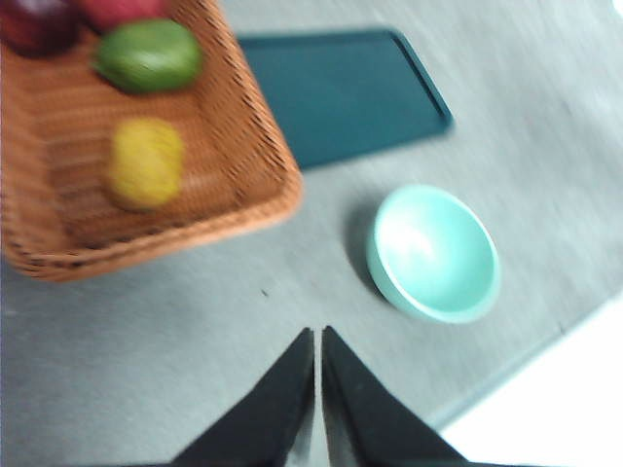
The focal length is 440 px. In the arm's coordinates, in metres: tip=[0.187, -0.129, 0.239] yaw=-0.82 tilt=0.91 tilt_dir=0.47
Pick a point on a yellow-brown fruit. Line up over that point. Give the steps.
Yellow-brown fruit: pixel (144, 161)
Going straight down, the gripper lands at: (214, 425)
Offset right in the image ≈ -0.073 m
Offset up in the image ≈ 0.157 m
Image right, in the arm's axes = (cos(yaw), sin(yaw)) = (cos(-0.82), sin(-0.82)) = (0.682, -0.731)
Image up, in the arm's axes = (-sin(yaw), cos(yaw)) = (0.731, 0.682)
Move = offset right × image right + offset up × image up = -0.073 × (0.682, -0.731) + 0.157 × (0.731, 0.682) = (0.065, 0.160) m
New position = tip + move = (0.187, -0.129) + (0.065, 0.160) = (0.252, 0.031) m
Length of the move = √(0.065² + 0.160²) = 0.173 m
Lined up to begin with (within 0.02 m)? 0.173 ≥ 0.02, so no
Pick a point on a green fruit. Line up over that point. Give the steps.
Green fruit: pixel (149, 54)
Going straight down, the gripper lands at: (214, 425)
Offset right in the image ≈ -0.086 m
Offset up in the image ≈ 0.250 m
Image right, in the arm's axes = (cos(yaw), sin(yaw)) = (cos(-0.82), sin(-0.82)) = (0.682, -0.731)
Image up, in the arm's axes = (-sin(yaw), cos(yaw)) = (0.731, 0.682)
Move = offset right × image right + offset up × image up = -0.086 × (0.682, -0.731) + 0.250 × (0.731, 0.682) = (0.124, 0.233) m
New position = tip + move = (0.187, -0.129) + (0.124, 0.233) = (0.311, 0.104) m
Length of the move = √(0.124² + 0.233²) = 0.264 m
Lined up to begin with (within 0.02 m)? 0.264 ≥ 0.02, so no
